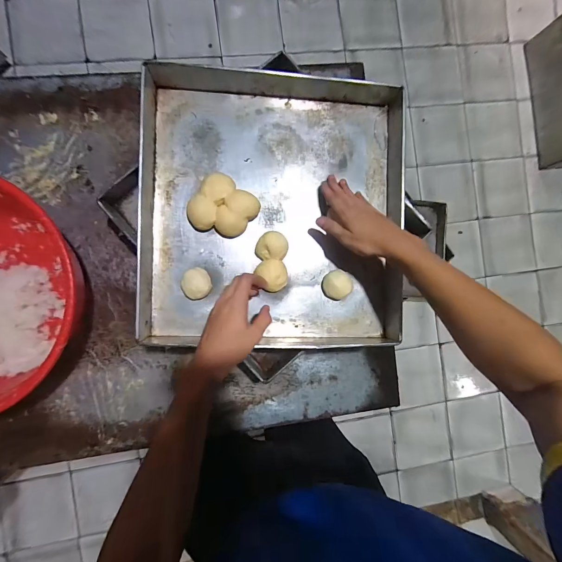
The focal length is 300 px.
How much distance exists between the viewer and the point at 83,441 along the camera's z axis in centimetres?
63.2

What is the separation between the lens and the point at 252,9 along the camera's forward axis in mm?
1539

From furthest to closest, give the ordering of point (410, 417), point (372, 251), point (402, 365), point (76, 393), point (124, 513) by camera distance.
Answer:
point (402, 365) → point (410, 417) → point (76, 393) → point (372, 251) → point (124, 513)

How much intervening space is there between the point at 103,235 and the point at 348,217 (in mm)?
524

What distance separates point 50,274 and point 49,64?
142.6cm

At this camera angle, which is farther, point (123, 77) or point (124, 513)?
point (123, 77)

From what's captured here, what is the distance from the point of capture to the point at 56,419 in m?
0.626

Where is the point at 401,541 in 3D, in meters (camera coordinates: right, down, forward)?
(0.109, 0.234, 0.267)

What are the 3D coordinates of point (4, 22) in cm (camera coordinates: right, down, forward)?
(-130.4, -122.3, 140.2)

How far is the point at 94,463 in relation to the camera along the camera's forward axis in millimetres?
1441

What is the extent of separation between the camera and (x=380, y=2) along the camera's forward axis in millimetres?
1638

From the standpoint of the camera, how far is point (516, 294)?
69.30 inches

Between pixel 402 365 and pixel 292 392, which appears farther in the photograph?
pixel 402 365

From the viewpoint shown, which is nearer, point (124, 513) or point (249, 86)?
point (124, 513)

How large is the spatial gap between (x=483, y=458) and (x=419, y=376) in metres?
0.476

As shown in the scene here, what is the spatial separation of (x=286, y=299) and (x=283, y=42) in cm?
162.9

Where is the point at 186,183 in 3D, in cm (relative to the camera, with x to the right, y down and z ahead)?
(-17.4, -18.0, 54.8)

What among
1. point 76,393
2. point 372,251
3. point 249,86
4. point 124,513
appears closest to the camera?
point 124,513

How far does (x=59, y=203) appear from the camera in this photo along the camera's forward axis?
639 mm

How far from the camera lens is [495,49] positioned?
65.75 inches

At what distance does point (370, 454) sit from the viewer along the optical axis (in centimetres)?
153.5

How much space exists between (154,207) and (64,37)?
1645 millimetres

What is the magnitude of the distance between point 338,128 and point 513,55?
1.934 meters
